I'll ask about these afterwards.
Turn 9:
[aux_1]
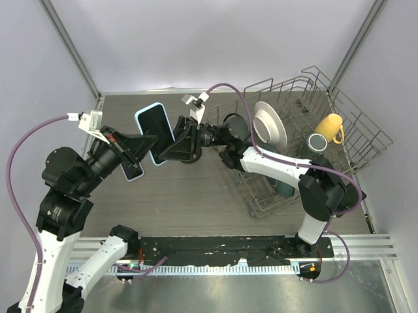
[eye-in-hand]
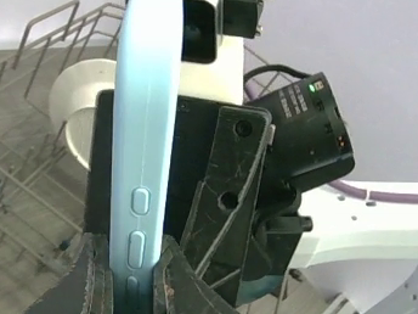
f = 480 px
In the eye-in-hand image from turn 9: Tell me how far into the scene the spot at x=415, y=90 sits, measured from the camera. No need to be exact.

32 inches

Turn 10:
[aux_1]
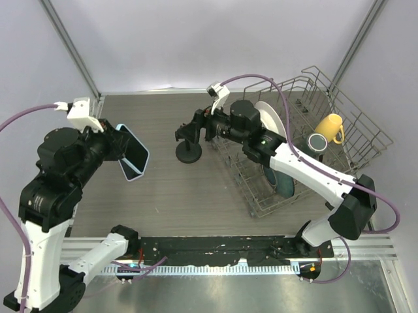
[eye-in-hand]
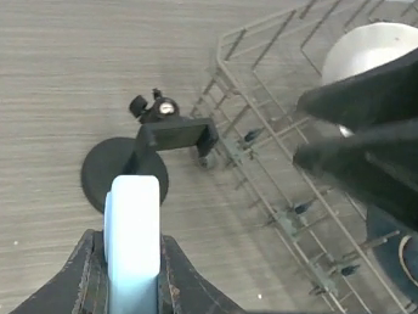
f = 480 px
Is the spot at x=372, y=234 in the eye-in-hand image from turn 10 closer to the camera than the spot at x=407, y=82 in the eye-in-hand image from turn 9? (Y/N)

Y

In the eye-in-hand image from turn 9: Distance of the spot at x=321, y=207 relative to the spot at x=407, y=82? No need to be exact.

21 inches

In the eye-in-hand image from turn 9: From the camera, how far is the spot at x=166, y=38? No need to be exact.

4 inches

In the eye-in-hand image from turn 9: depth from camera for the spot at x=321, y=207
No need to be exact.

15 inches

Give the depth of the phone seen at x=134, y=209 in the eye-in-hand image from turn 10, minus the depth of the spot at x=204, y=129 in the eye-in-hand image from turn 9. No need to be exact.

-4 inches

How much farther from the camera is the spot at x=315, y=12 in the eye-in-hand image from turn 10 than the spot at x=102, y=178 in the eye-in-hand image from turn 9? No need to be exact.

27 inches

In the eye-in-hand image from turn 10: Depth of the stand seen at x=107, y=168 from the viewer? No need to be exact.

23 inches

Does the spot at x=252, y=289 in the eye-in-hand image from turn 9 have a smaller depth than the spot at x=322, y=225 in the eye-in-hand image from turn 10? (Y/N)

Y

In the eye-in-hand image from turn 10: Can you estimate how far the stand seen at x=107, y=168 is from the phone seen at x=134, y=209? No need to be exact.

19 inches

